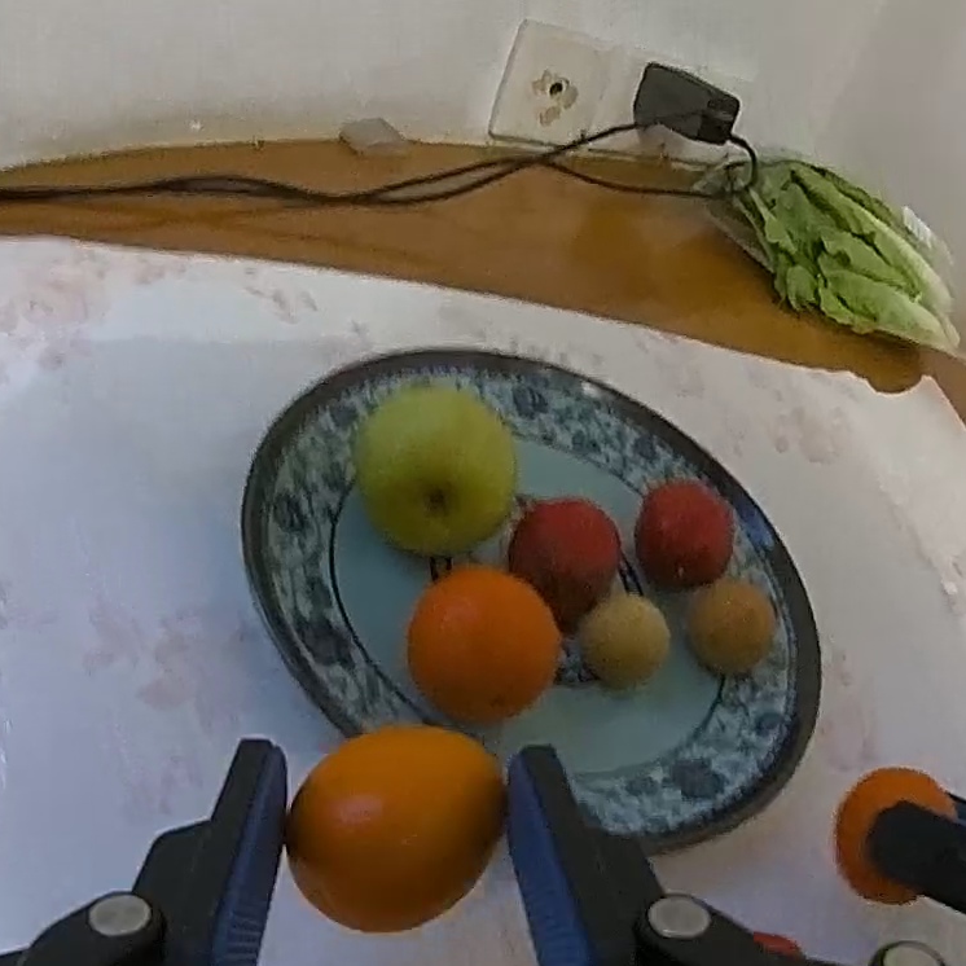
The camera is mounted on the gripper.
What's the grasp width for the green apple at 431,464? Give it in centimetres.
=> That'd be about 4.3 centimetres.
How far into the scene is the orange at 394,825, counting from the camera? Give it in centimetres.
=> 11.0 centimetres.
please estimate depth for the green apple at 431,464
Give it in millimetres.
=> Around 195 millimetres.
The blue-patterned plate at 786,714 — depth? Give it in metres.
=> Approximately 0.203 metres.
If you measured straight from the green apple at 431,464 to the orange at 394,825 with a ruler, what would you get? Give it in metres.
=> About 0.106 metres, straight-line.
